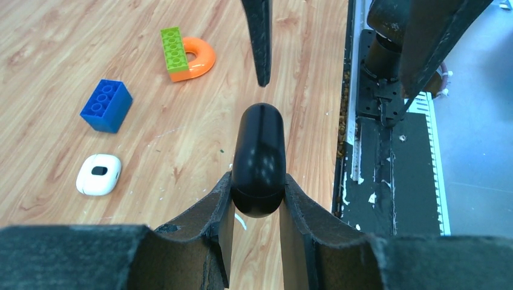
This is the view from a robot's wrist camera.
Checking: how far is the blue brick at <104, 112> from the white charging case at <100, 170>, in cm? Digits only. 7.8
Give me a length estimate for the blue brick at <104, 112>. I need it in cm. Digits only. 7.5
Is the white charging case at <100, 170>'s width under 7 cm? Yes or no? Yes.
